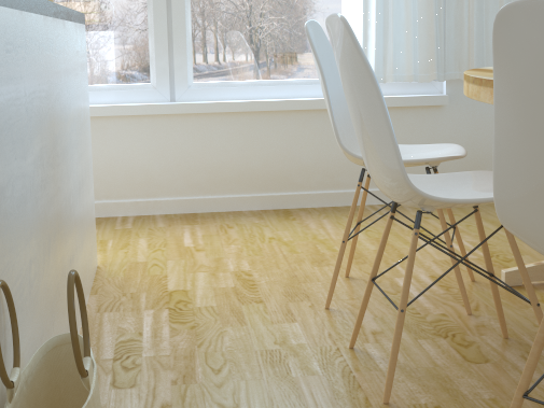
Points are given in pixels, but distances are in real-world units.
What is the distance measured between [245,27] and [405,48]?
0.80 m

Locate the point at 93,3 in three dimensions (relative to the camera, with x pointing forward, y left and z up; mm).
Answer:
(4583, 861, 966)

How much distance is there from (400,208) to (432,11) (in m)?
0.97

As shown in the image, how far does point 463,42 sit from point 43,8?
2823 mm

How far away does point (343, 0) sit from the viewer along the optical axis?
4719 millimetres

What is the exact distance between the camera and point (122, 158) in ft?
15.2

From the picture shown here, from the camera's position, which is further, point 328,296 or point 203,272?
point 203,272

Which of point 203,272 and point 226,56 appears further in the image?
point 226,56

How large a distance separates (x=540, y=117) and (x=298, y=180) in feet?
10.7

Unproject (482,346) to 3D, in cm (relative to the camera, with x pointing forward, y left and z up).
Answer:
(260, -57, -39)

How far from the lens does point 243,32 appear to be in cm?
469

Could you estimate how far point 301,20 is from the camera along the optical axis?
4.71 m

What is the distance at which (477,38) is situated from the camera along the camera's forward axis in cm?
462

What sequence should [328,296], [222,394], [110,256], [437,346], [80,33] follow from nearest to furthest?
[222,394], [437,346], [328,296], [80,33], [110,256]

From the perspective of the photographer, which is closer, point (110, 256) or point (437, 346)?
point (437, 346)

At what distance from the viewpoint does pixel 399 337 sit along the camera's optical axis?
2229 millimetres

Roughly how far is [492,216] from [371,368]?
2.14 meters

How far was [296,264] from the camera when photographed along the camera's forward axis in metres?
3.60

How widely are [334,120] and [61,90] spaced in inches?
32.2

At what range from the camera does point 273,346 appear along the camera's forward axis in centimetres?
266

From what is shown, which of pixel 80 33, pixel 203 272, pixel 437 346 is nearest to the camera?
pixel 437 346

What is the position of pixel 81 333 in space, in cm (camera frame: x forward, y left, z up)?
(282, 56, -38)

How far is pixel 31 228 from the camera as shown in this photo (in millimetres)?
1915
